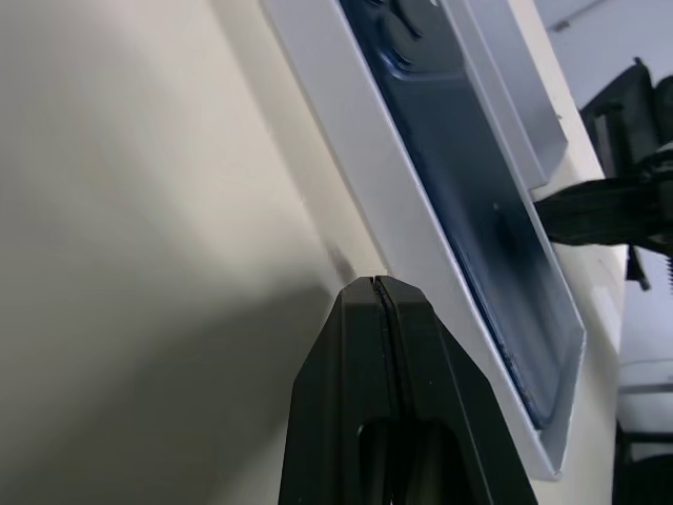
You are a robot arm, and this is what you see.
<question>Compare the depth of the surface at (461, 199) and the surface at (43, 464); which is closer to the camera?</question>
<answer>surface at (43, 464)</answer>
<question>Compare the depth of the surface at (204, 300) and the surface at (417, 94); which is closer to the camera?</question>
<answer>surface at (204, 300)</answer>
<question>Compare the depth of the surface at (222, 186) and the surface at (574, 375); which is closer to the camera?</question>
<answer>surface at (222, 186)</answer>
